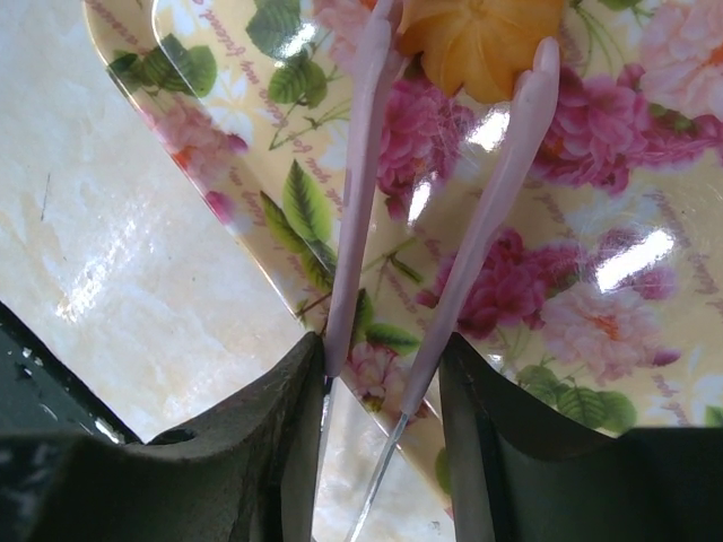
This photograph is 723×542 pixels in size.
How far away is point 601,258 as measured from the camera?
5.03 inches

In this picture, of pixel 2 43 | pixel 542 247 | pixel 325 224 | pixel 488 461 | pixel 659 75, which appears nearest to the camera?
pixel 488 461

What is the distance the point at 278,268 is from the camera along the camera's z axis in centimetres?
15.2

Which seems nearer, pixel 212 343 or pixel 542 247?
pixel 542 247

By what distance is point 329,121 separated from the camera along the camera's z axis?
0.466 ft

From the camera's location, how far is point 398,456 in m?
0.18

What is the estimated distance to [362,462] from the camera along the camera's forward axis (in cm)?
18.6

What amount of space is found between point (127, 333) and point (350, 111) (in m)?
0.13

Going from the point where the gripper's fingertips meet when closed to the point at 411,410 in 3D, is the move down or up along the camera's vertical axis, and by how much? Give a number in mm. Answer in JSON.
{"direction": "down", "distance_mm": 24}

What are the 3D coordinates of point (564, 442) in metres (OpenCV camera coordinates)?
(0.028, 0.024, 0.065)

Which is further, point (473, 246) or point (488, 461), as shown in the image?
point (473, 246)

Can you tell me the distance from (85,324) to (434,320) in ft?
0.49

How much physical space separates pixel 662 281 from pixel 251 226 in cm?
11.8

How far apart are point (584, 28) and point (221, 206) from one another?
10.8 centimetres

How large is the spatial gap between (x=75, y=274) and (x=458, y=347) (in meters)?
0.16

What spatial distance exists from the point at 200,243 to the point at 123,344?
6.3 centimetres

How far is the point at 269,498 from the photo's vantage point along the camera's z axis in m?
0.07

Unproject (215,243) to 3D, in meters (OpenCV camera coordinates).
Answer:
(-0.050, -0.010, 0.174)

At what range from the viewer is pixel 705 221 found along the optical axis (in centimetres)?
11.7

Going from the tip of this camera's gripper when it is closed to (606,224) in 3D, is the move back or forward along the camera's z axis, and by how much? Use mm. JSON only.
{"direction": "back", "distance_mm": 24}

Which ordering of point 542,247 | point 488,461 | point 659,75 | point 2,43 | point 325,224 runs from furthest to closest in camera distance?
point 2,43, point 325,224, point 542,247, point 659,75, point 488,461

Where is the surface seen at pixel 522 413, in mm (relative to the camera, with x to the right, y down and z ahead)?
(28, 25, 82)

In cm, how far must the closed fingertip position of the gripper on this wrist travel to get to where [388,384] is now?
1.9

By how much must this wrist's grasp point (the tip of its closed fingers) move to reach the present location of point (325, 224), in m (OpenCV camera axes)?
(-0.019, -0.036, 0.005)

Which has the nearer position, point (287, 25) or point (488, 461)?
point (488, 461)

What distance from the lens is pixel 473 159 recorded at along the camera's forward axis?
131 mm

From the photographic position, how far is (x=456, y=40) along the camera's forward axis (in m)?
0.11
